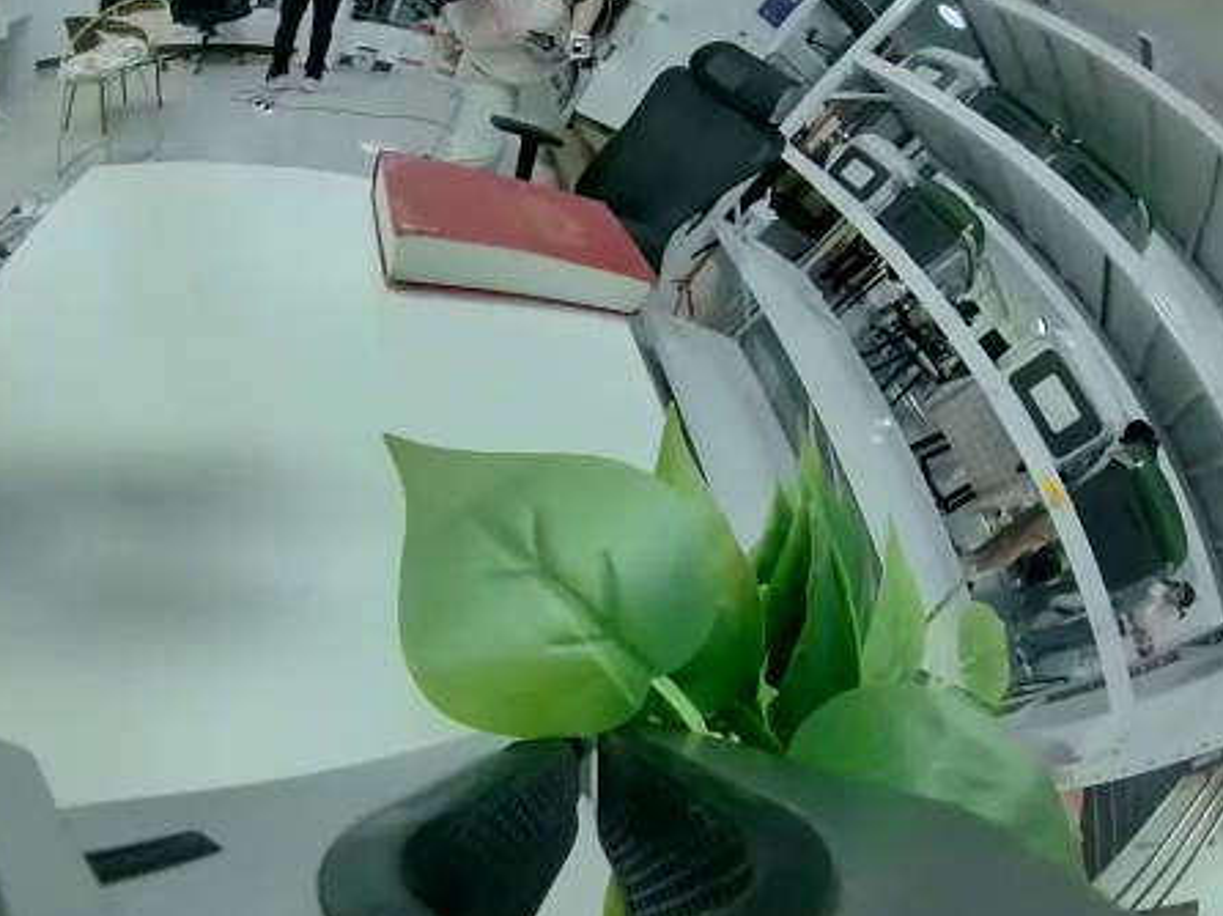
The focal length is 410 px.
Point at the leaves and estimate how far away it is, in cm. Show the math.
Position in the image: (582, 596)
Opposite edges: (401, 586), (714, 586)
Span in the image = 714 - 401 = 313 px
Real span ≈ 7.5 cm
Distance = focal length × real span / span in the image = 410 × 7.5 / 313 = 9.8 cm
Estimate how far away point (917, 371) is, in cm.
283.7
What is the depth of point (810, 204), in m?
4.241
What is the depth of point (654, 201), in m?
1.011
